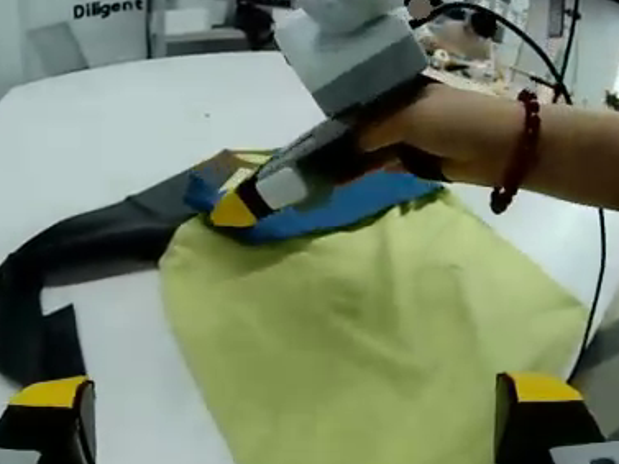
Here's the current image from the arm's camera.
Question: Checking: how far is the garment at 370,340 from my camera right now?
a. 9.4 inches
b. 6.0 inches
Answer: a. 9.4 inches

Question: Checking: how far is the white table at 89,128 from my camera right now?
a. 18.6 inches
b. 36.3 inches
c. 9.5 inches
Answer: a. 18.6 inches

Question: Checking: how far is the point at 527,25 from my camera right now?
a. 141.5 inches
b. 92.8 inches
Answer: a. 141.5 inches

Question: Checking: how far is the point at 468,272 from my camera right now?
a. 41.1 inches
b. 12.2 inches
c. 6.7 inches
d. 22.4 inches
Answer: b. 12.2 inches

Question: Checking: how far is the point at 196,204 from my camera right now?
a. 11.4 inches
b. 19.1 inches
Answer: a. 11.4 inches

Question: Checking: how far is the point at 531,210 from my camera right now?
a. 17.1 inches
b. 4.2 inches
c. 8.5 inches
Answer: a. 17.1 inches

